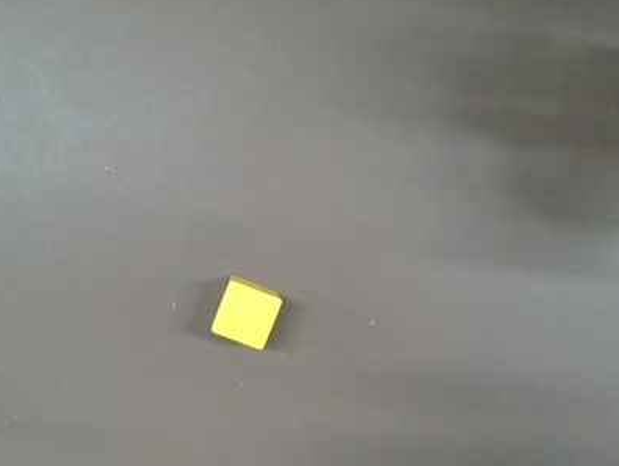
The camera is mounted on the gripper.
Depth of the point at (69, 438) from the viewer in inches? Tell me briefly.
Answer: Approximately 22.4 inches.
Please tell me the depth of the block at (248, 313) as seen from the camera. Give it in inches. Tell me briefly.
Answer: Roughly 21.0 inches.
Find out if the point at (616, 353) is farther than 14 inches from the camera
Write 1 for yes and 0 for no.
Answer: 1
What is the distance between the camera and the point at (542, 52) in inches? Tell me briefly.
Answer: I'd estimate 23.4 inches.
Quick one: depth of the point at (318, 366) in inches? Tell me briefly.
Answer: About 23.2 inches from the camera.
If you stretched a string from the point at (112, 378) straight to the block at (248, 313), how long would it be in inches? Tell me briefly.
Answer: Somewhere around 6.4 inches.
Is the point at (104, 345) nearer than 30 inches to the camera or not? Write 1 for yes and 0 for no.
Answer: 1
